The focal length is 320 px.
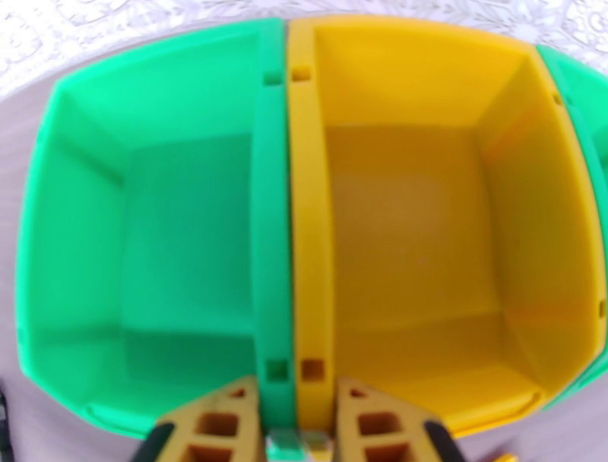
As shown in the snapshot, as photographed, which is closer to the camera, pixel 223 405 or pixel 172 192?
pixel 223 405

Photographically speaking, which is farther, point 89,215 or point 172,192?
point 172,192

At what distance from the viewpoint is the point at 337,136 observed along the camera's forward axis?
16.7 cm

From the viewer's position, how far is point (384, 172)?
0.162m

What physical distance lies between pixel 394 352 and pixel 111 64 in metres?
0.193

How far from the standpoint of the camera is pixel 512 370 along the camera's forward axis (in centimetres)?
12.8

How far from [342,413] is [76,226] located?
14.4 cm

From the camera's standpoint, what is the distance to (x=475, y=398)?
0.113m

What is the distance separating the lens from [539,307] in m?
0.117

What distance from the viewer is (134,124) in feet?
0.501

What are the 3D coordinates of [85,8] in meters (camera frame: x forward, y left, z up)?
(0.187, 0.215, 0.223)

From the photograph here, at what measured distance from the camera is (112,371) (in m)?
0.138

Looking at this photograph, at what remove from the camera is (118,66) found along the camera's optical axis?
4.23 inches

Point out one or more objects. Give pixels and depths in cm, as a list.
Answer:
- green bin [152,251]: 16.8 cm
- yellow bin [425,228]: 15.6 cm

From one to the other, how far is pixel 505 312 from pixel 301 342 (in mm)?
132

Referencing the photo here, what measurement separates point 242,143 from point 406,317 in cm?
13.0

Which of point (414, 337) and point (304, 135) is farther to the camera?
point (414, 337)

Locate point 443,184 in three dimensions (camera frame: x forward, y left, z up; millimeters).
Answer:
(159, -77, 26)
